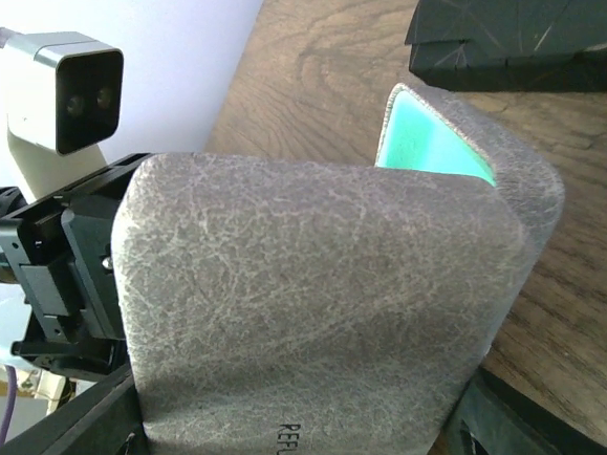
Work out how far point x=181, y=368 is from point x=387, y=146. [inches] roughly 3.7 inches
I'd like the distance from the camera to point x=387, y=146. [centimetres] roughly 13.4 centimetres
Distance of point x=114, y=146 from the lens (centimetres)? roughly 62.4 centimetres
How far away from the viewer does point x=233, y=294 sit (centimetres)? roughly 6.2 centimetres
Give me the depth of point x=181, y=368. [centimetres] roughly 7.0 centimetres
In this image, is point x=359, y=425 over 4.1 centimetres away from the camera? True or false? true
